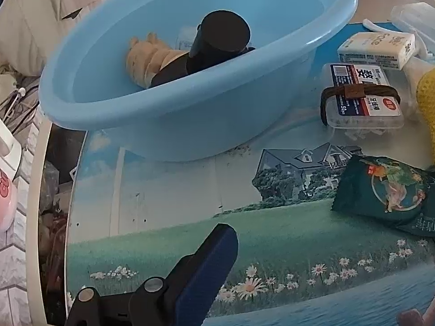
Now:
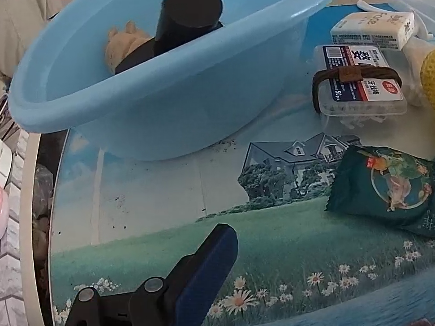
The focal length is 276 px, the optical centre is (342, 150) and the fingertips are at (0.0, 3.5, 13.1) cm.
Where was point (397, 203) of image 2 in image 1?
[393, 205]
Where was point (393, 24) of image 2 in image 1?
[395, 45]
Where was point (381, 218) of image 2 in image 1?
[380, 219]
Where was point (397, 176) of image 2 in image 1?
[395, 182]
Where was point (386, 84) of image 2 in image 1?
[386, 101]
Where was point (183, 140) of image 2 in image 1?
[203, 145]
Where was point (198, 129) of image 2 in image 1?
[217, 136]
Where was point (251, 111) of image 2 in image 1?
[264, 122]
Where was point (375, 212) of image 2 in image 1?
[375, 213]
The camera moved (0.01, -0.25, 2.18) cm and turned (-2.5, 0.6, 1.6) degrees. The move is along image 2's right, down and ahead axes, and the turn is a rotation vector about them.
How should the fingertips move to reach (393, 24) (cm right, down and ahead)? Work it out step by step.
In image 1: (395, 45)
Lens distortion: too large to triangulate
Depth ≈ 20.1 cm
Right of the camera ≈ 4.1 cm
Down from the camera ≈ -10.1 cm
From the fingertips = (right, down, depth) - fingertips = (4.1, -10.1, 20.1) - (0.0, 3.5, 13.1) = (4.1, -13.6, 7.0) cm
Between the fingers? no
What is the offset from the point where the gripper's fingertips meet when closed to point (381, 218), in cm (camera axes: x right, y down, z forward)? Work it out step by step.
In image 1: (380, 219)
Lens distortion: small
Without the rotation = (380, 219) rotated by (2.5, -0.6, -1.6) degrees = (378, 205)
Shift in y = 205 - 218 = -13 px
Pixels from centre = 205 - 150 = 55 px
Depth = (focal length · move down - pixels from centre · move ahead) / shift = (276 · (-0.25) - 55 · 2.18) / (-13) = (-69 - 119.9) / (-13) = -188.9 / (-13) = 14.5 cm
Right of the camera ≈ 2.2 cm
Down from the camera ≈ 3.7 cm
From the fingertips = (right, down, depth) - fingertips = (2.2, 3.7, 14.5) - (0.0, 3.5, 13.1) = (2.2, 0.2, 1.4) cm
Between the fingers? maybe
